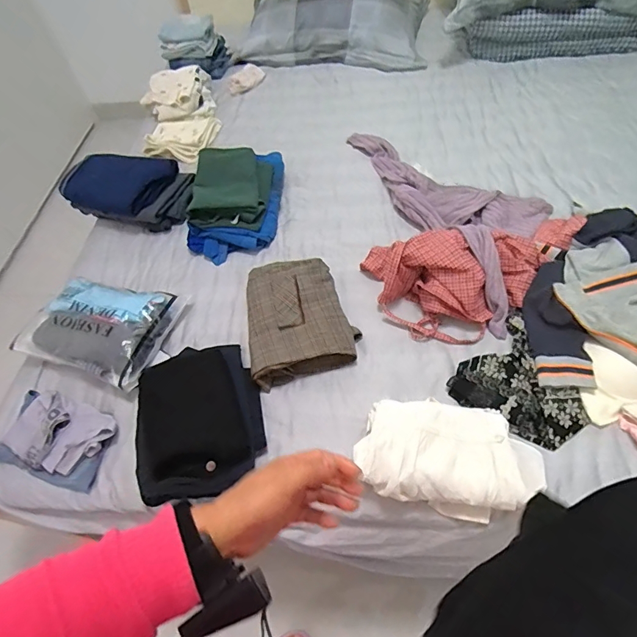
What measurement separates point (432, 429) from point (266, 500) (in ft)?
1.442

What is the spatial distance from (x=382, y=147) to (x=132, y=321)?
871mm

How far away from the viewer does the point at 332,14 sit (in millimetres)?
1617

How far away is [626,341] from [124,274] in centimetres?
114.4

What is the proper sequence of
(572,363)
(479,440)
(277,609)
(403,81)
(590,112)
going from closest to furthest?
(479,440) < (572,363) < (590,112) < (403,81) < (277,609)

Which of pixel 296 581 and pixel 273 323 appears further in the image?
pixel 296 581

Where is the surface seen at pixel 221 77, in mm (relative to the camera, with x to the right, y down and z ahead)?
(-381, -946, 1670)

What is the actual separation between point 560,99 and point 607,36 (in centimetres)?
36.6

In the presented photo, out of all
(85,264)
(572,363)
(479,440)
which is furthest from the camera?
(85,264)

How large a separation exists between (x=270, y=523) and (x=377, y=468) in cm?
35.8

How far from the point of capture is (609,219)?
3.075 ft

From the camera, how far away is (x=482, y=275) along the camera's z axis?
88.5 cm

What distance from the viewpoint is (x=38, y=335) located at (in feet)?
3.131

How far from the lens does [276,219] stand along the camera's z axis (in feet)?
3.814

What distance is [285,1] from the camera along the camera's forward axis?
5.429ft

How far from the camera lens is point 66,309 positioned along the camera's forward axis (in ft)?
3.153

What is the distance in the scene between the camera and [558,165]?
1192 millimetres

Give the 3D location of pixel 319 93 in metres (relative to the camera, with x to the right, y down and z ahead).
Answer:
(0.003, -0.817, 1.548)

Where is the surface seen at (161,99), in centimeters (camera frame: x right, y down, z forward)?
(-54.6, -76.5, 148.7)

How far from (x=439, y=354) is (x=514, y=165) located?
26.33 inches

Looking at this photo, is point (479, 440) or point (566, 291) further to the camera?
point (566, 291)

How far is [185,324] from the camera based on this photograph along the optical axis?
0.982m

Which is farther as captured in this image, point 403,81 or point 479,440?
point 403,81
